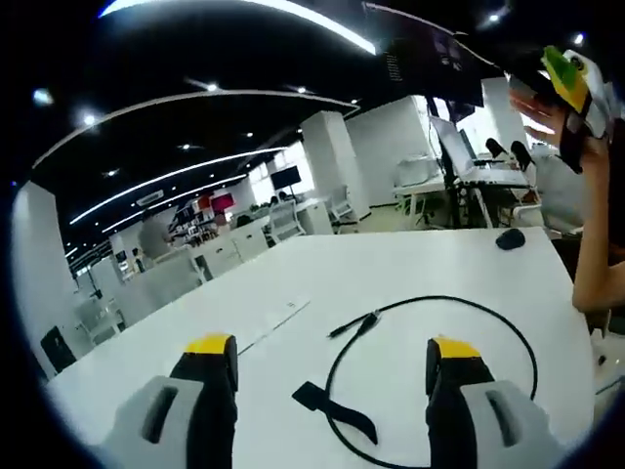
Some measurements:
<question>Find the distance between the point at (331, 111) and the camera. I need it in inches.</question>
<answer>It's roughly 168.4in from the lens.</answer>
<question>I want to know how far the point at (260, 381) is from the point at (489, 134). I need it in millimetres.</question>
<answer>Around 5295mm.</answer>
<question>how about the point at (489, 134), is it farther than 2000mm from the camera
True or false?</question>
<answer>True.</answer>
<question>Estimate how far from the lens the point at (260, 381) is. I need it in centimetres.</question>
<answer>It's 25.8cm away.</answer>
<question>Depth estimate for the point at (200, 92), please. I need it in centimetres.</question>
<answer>The depth is 180.2cm.</answer>
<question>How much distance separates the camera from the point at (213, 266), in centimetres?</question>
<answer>The camera is 208.9cm from the point at (213, 266).</answer>
